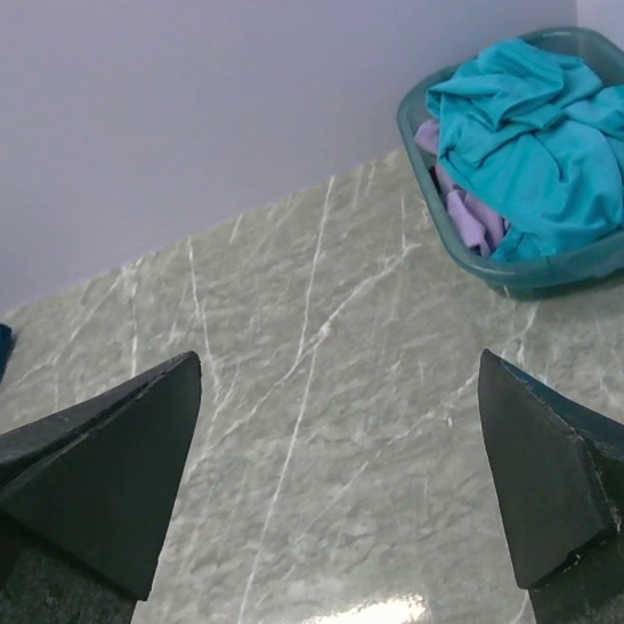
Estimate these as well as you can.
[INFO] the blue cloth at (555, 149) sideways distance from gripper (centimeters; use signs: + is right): 19.2
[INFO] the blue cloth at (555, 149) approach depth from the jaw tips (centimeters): 34.7
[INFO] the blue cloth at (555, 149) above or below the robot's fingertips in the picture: above
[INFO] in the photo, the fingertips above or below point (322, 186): below
